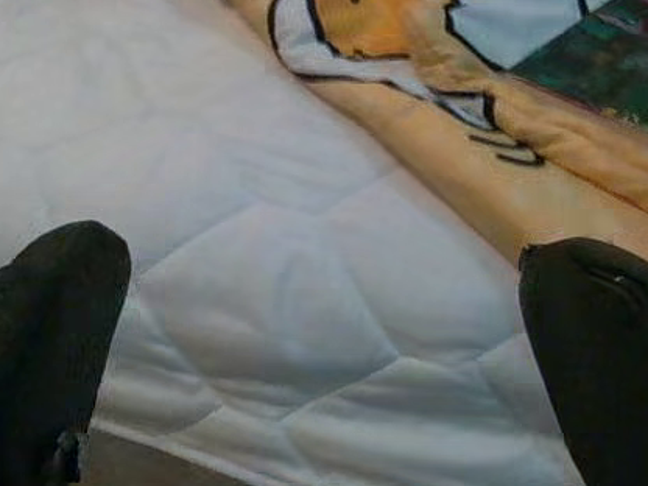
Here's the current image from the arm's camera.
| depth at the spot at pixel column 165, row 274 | 13.1 in |
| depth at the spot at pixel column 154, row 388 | 13.3 in |
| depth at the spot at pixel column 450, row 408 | 12.4 in |
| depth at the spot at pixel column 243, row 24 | 17.3 in |
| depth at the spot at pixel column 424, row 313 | 12.2 in |
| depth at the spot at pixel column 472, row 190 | 12.3 in |
